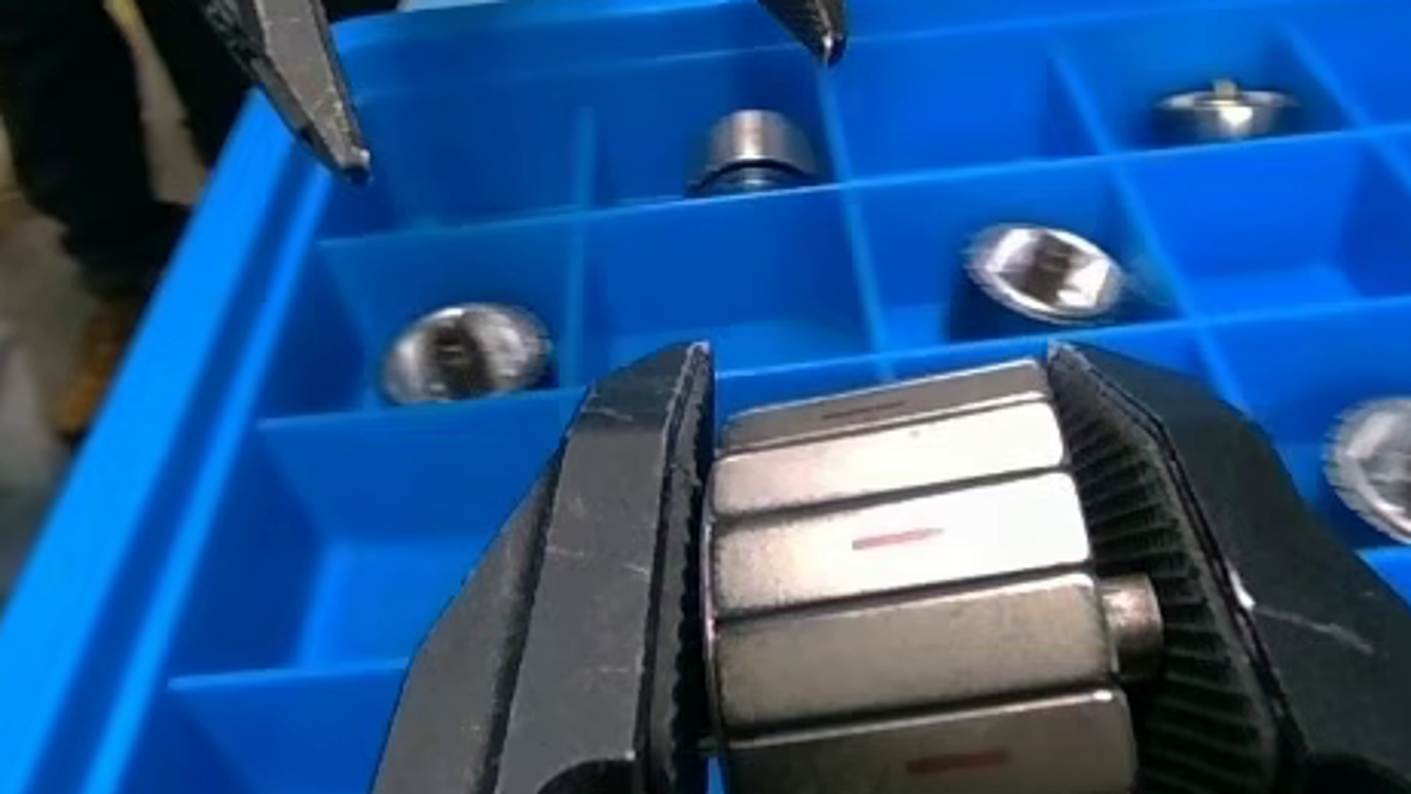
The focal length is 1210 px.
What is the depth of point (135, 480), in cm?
17.6
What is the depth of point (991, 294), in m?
0.223
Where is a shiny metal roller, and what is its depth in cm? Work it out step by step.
Pixel: (917, 648)
Edges: (716, 691), (1157, 658)
Size in the image = √((1157 − 716)² + (691 − 658)²) = 442 px
Real size ≈ 2.7 cm
Distance from the camera = focal length × real size / size in the image = 1210 × 2.7 / 442 = 7.4 cm
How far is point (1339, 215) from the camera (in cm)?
24.3
